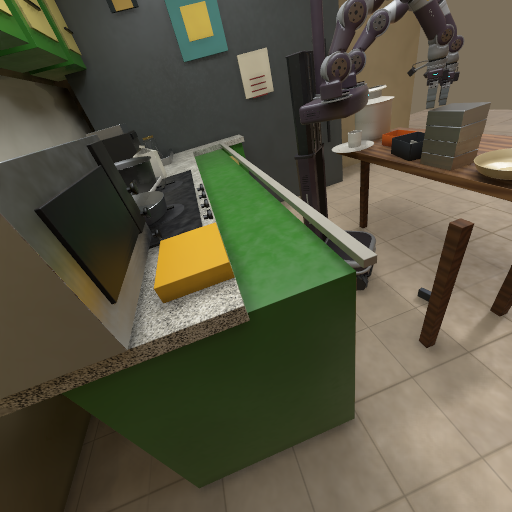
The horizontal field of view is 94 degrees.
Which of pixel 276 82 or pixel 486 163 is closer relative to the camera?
pixel 486 163

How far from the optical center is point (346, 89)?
4.140 feet

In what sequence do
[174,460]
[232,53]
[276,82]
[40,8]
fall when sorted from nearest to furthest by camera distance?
[174,460], [40,8], [232,53], [276,82]

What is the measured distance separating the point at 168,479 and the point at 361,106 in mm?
1869

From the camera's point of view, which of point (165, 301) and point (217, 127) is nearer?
point (165, 301)

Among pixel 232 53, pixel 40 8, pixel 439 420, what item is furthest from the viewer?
pixel 232 53

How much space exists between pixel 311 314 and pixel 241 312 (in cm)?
20.5

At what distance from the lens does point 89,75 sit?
2040 millimetres

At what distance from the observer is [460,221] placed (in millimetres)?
853

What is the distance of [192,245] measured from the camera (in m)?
0.66

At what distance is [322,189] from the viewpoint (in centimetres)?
153.7

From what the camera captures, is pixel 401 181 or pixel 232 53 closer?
pixel 232 53

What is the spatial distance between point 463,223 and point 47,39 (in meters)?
2.44

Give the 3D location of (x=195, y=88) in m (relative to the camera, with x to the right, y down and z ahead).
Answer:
(-0.579, -1.602, 2.280)

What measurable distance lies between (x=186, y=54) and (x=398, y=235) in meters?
2.44

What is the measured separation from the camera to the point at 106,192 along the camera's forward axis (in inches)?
23.12

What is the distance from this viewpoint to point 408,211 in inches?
89.42

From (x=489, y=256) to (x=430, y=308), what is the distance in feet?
3.14

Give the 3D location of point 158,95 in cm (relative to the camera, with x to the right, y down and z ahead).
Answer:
(-91.3, -150.3, 223.2)

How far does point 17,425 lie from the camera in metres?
0.97

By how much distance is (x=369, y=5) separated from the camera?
85.1cm

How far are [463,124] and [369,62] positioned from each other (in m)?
2.79

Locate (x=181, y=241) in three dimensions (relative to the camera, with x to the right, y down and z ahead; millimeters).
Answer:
(-217, -42, 696)
